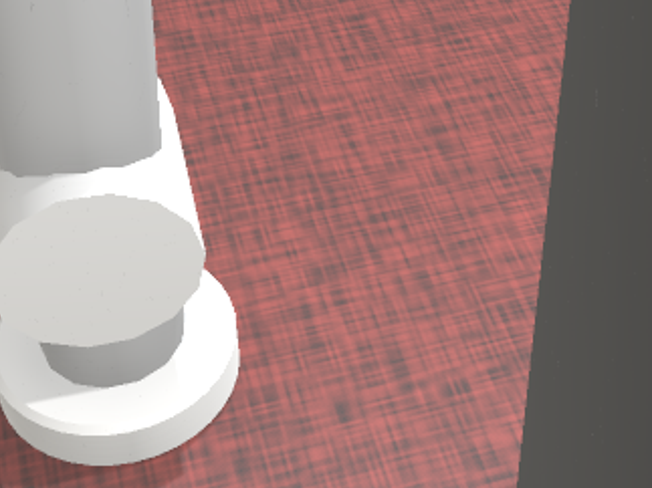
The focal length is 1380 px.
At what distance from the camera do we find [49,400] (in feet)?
2.521

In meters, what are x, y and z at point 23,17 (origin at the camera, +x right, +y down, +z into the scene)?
(-0.130, -0.097, 0.594)

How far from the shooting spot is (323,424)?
2.605 feet

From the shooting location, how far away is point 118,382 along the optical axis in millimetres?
772

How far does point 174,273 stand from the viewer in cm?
69.7

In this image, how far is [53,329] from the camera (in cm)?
70.5

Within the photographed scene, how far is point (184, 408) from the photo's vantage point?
2.514 ft

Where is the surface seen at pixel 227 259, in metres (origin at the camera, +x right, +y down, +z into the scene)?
(-0.063, 0.009, 0.886)

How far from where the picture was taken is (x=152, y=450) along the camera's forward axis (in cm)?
77.4

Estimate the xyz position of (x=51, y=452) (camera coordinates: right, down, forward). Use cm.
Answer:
(-15.0, 11.4, 77.8)

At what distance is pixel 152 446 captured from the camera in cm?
77.2

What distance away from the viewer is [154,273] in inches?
27.30
